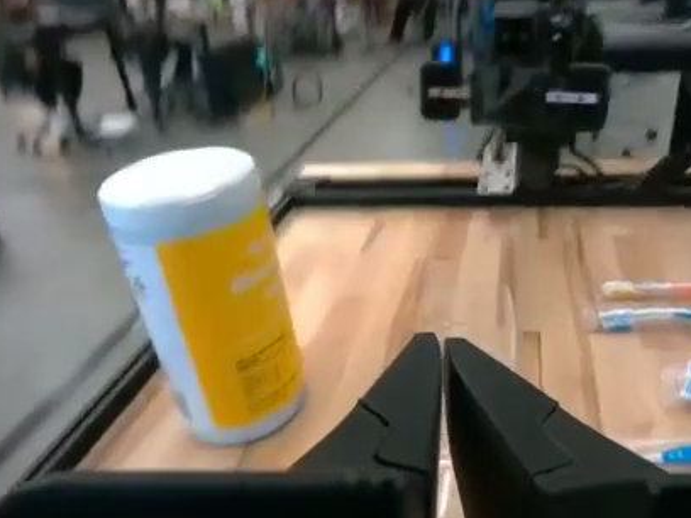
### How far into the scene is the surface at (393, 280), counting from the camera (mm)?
517 millimetres

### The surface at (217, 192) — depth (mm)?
322 millimetres

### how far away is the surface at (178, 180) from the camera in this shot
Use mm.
330 millimetres

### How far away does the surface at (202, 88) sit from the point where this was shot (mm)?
3577 millimetres

